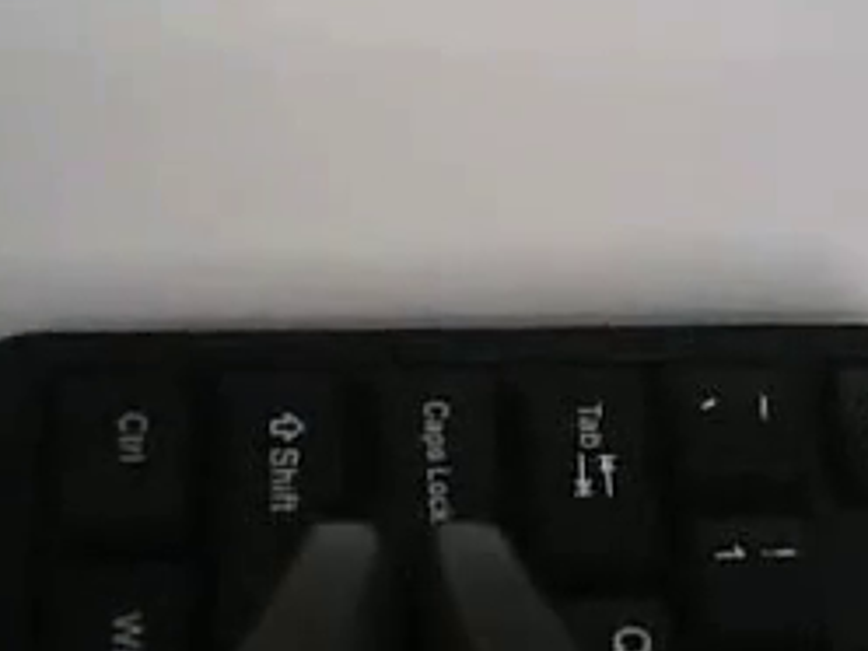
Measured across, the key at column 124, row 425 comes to 0.015 m.
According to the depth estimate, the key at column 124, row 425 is 0.209 m from the camera.
